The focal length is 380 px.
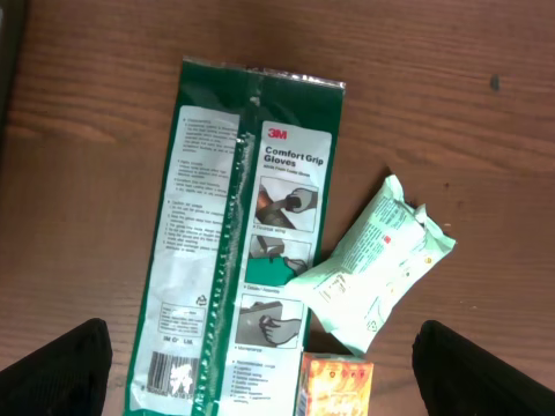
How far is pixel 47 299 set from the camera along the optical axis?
0.280 meters

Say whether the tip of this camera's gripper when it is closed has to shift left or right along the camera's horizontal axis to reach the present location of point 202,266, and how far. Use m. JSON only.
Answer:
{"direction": "left", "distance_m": 0.052}

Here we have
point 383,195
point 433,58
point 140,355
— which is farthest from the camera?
point 433,58

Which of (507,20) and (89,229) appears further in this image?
(507,20)

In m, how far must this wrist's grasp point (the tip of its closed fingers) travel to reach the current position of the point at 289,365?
0.217

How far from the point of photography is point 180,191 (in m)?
0.290

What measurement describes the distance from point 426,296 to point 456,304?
29 millimetres

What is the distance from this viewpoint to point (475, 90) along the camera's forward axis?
34.8cm

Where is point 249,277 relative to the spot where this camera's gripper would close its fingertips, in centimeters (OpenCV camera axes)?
(-1.7, 2.0, 19.6)

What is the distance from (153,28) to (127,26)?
0.021 meters

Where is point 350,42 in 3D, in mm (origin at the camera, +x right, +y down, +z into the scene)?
(64, -147, 334)

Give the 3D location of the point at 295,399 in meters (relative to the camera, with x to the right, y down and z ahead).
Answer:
(0.014, 0.149, 0.291)

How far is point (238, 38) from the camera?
320 millimetres

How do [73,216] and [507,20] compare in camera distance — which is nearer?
[73,216]

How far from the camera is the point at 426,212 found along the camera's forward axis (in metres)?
0.331

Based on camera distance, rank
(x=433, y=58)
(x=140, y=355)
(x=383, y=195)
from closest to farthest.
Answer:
(x=140, y=355) → (x=383, y=195) → (x=433, y=58)

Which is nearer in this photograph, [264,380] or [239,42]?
[264,380]

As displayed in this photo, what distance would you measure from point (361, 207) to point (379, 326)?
3.82 inches

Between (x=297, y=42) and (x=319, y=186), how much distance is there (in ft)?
0.423

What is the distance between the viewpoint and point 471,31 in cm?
35.2

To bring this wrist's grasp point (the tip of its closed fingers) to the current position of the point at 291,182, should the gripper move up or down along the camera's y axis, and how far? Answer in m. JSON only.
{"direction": "up", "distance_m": 0.055}

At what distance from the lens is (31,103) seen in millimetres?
290

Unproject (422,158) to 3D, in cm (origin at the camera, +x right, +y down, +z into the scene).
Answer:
(12.7, -4.3, 33.5)

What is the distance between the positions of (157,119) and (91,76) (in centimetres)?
6.4

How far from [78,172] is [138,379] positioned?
16.6 centimetres

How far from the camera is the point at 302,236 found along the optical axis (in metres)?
0.302

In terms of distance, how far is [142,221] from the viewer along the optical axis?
0.295m
